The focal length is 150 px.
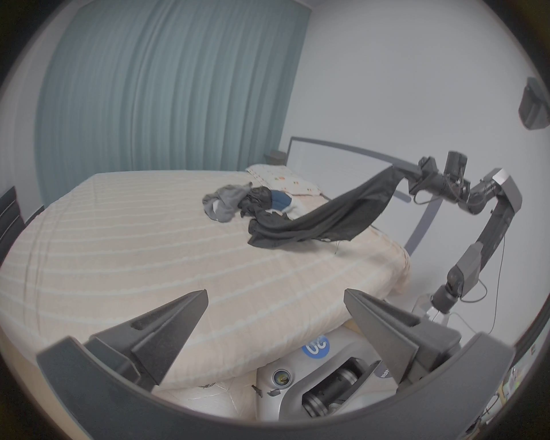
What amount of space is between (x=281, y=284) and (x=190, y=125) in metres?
1.69

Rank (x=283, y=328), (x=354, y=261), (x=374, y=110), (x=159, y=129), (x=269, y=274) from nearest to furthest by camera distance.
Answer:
(x=283, y=328) → (x=269, y=274) → (x=354, y=261) → (x=374, y=110) → (x=159, y=129)

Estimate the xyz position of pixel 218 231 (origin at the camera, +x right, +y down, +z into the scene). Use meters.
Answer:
(-0.209, 0.044, 0.536)

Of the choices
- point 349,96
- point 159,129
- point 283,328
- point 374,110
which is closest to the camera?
point 283,328

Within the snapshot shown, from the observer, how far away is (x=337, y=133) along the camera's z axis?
1018 millimetres

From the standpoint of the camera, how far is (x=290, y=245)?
0.55 metres

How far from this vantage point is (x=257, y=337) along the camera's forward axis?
0.26 meters

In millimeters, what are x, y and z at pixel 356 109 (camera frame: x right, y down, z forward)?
(588, -790, 826)

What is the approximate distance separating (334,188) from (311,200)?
216 mm

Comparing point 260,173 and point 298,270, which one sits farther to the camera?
point 260,173

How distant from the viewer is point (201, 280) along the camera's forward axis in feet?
1.12

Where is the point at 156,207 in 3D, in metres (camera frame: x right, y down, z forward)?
(-0.540, -0.053, 0.569)

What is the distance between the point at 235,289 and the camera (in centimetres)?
34.5

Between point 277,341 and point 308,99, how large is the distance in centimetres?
183.3

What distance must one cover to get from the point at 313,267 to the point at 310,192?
77.7cm

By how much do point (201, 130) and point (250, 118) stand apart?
0.57 m

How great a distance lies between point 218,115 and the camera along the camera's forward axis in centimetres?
132.1

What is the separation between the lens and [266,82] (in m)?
1.33

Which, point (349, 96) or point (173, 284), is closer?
point (173, 284)

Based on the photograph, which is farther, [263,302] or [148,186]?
[148,186]

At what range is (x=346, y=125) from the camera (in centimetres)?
93.1

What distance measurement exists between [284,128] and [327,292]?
1.86m

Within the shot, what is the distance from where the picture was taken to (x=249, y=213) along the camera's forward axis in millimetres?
682
